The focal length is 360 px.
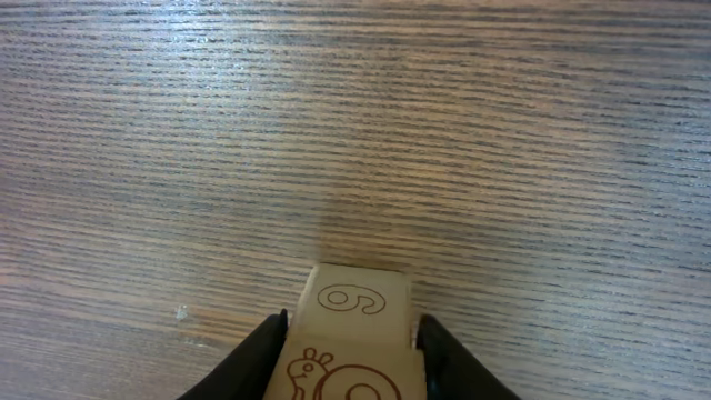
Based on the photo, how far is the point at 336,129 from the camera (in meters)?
0.097

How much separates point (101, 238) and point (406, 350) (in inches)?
4.37

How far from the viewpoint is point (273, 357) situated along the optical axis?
0.079 m

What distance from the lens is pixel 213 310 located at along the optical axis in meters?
0.128

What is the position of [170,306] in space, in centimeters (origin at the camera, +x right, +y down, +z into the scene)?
(-6.6, 3.9, 13.1)

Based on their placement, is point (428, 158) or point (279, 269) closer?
point (428, 158)

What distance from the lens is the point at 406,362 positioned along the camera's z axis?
74mm

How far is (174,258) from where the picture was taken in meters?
0.122

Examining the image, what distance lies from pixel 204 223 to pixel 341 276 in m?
0.047

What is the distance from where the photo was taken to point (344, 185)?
0.102 meters

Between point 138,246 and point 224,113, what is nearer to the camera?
point 224,113

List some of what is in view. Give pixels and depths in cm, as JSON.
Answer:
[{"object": "single pale wooden cube", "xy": [358, 322], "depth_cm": 8.4}]

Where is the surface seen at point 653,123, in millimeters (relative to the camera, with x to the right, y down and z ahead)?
(71, -18, 84)

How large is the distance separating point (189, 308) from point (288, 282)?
1.63 inches

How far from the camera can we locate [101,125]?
10.8 centimetres

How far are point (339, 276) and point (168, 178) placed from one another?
0.061m

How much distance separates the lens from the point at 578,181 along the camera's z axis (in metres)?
0.091
